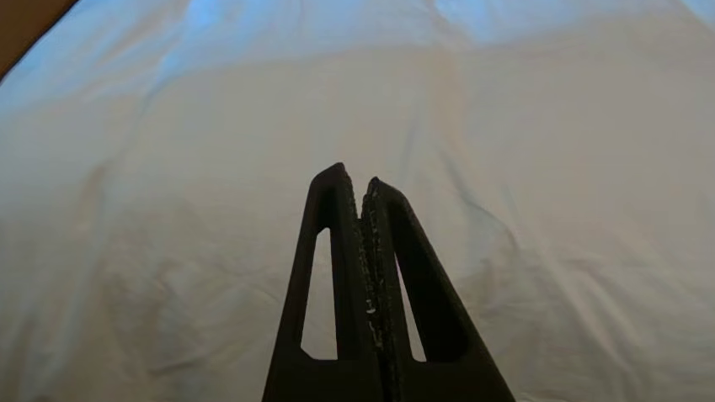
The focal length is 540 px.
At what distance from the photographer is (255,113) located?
0.505 metres

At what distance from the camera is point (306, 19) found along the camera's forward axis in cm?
63.9

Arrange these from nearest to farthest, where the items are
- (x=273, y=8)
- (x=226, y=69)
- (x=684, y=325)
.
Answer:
(x=684, y=325) < (x=226, y=69) < (x=273, y=8)

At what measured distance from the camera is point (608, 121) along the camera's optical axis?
0.519m

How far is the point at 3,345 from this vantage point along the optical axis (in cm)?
48.1

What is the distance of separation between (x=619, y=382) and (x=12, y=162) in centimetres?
56.2

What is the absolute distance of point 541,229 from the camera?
1.496ft

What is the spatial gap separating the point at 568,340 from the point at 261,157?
300 millimetres

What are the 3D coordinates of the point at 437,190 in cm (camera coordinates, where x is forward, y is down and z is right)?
(47.0, -0.9, 6.7)

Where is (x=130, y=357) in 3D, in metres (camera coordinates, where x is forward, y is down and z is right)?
(0.486, 0.145, -0.210)

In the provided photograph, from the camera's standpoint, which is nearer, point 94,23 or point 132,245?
point 132,245

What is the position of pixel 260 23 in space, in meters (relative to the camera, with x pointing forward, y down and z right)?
(0.629, -0.206, -0.113)

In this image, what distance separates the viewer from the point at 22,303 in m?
0.468

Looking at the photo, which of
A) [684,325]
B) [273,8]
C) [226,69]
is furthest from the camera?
[273,8]

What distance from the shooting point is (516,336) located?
45.9 centimetres

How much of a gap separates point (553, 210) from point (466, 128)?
0.354 feet

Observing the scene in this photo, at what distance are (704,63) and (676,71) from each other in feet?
0.131

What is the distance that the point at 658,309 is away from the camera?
443 mm

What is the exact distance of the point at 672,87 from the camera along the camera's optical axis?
55.9cm

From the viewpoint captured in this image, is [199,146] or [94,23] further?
[94,23]

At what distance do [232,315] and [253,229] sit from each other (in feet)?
0.256

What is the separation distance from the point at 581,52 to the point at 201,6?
0.444 meters
